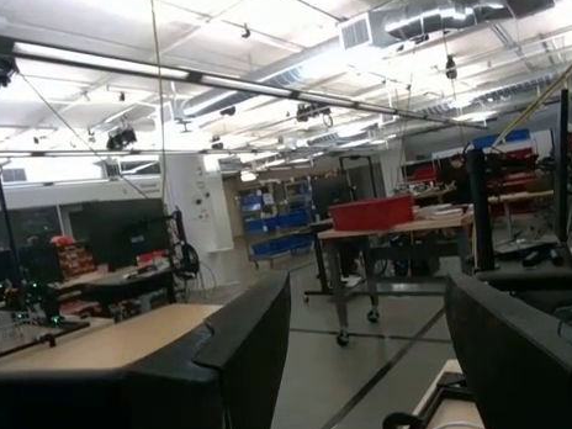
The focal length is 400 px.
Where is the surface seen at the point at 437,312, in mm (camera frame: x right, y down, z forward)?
(1454, 944, 3690)

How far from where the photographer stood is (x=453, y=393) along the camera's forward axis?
80.7 cm

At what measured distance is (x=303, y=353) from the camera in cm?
340.3

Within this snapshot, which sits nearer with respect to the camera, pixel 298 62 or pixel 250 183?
pixel 298 62

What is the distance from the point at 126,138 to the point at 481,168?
5.27 m

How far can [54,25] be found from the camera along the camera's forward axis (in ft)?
11.99

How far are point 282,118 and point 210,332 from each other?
5.76 meters

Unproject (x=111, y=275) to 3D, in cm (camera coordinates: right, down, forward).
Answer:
(-120.1, 42.6, 292.2)

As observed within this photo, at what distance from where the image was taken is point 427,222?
2.79m

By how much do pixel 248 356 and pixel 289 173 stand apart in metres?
5.66

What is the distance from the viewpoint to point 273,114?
5695mm

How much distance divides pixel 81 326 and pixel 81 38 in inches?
108.56

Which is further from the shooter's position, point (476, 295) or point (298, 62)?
point (298, 62)

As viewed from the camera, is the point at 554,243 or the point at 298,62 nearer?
the point at 554,243

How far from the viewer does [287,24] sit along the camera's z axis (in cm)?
401.7

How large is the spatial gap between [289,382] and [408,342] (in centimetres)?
102.1

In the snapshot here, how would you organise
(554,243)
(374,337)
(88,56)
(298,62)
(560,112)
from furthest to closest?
(298,62) > (374,337) > (88,56) > (554,243) > (560,112)

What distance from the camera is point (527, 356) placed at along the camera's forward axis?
2.54 inches

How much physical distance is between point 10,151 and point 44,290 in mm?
3293

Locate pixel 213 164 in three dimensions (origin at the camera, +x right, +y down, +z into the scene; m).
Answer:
(-1.007, -0.711, 5.870)

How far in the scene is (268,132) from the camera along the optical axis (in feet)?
18.89

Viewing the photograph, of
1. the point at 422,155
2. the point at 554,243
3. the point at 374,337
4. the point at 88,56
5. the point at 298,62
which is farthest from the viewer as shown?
the point at 422,155

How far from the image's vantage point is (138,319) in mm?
2379
